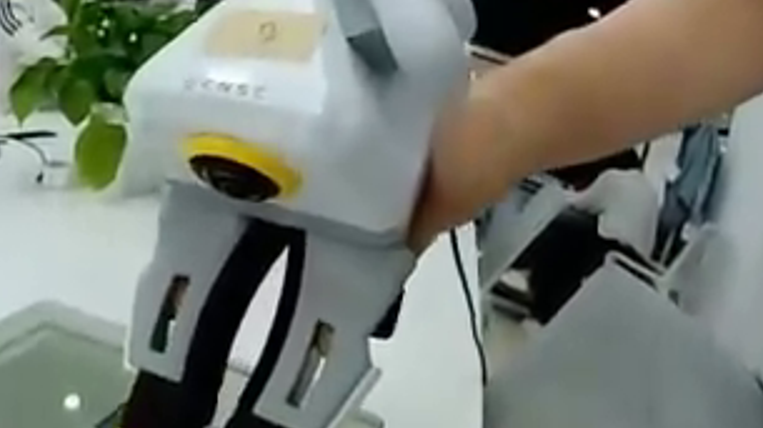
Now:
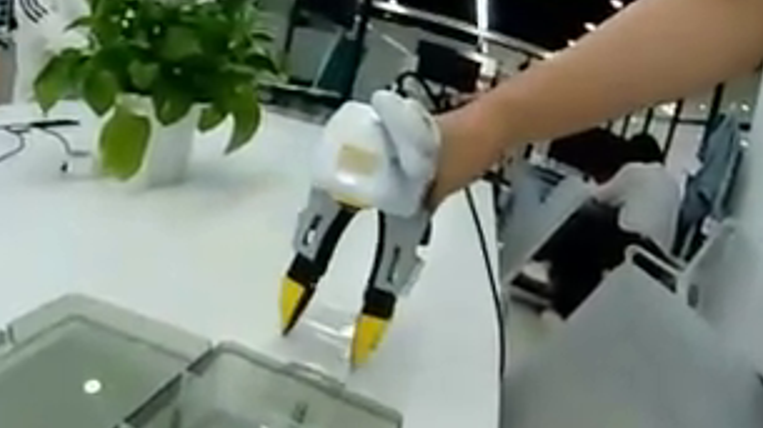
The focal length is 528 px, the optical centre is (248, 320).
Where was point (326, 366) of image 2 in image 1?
hidden
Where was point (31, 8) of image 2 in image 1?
[7, 21]
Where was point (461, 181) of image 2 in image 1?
moved
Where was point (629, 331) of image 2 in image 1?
[614, 333]
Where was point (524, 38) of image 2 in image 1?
[501, 49]
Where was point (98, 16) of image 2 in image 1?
[75, 25]
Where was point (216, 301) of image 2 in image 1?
hidden
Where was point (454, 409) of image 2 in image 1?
[435, 414]
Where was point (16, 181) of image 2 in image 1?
out of view
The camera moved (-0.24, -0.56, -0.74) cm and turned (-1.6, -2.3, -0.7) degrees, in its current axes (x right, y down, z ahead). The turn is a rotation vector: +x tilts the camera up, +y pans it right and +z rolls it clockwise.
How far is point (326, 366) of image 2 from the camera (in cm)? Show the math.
Same point in image 1: hidden, so can't triangulate
Estimated depth ≈ 40.7 cm
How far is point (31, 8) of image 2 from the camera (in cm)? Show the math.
Same point in image 1: (7, 21)
Lens distortion: too large to triangulate
Estimated depth ≈ 121.9 cm
